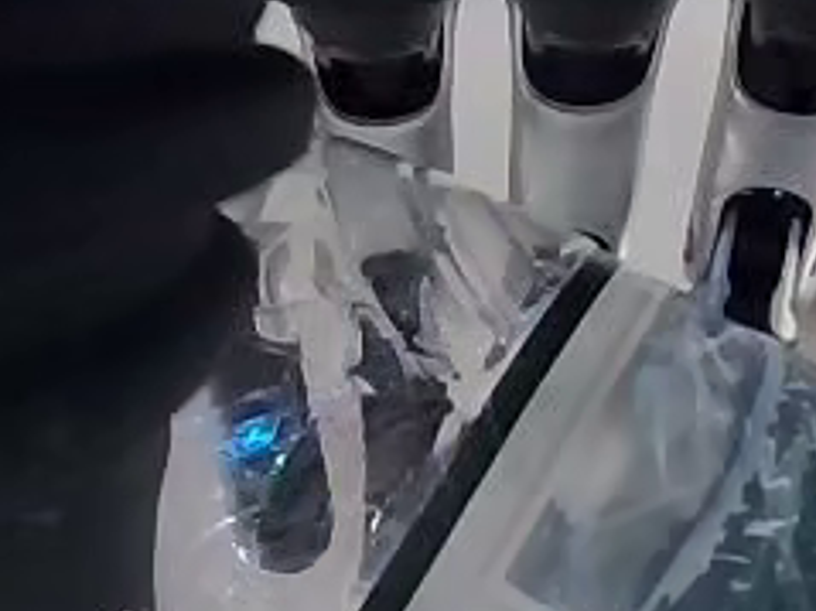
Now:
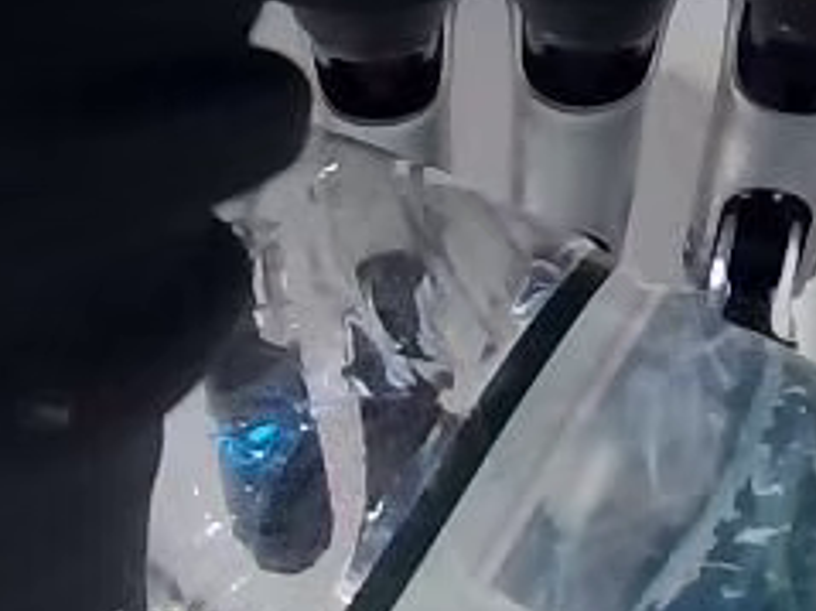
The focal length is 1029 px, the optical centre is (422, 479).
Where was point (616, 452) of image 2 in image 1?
moved
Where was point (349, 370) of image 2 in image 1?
moved
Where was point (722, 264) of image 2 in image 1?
on the gripper
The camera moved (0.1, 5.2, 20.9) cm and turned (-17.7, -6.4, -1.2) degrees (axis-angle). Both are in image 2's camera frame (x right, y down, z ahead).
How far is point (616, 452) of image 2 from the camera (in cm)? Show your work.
In image 1: it moved, so can't triangulate
Estimated depth ≈ 9.2 cm
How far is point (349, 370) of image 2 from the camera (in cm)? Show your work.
In image 1: it moved, so can't triangulate
Estimated depth ≈ 9.5 cm
